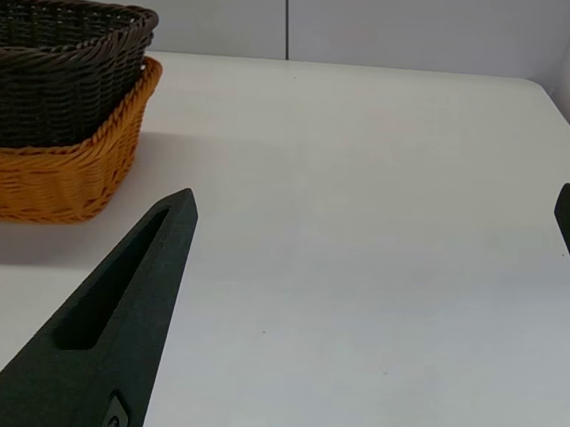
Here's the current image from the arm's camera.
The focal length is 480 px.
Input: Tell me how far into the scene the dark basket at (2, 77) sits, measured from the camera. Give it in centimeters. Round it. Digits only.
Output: 37
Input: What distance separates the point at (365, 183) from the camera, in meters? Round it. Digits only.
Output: 0.55
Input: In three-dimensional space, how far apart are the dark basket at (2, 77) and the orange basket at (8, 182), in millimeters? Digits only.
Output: 93
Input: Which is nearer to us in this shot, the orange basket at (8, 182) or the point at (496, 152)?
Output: orange basket at (8, 182)
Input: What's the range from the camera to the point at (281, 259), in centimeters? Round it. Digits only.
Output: 44
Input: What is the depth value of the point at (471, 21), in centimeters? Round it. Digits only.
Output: 74
